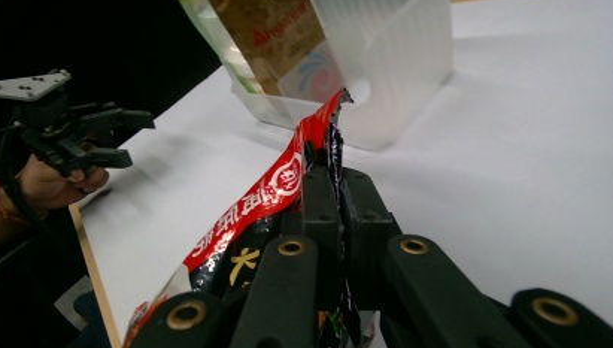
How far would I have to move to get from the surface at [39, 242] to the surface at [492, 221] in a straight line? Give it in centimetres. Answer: 54.2 cm
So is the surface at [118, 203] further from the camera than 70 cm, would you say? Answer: no
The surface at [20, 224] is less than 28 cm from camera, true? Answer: no
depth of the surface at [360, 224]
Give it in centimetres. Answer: 7.6 cm
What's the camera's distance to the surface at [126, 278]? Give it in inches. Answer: 12.0 in
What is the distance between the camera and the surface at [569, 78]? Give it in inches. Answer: 9.3 in
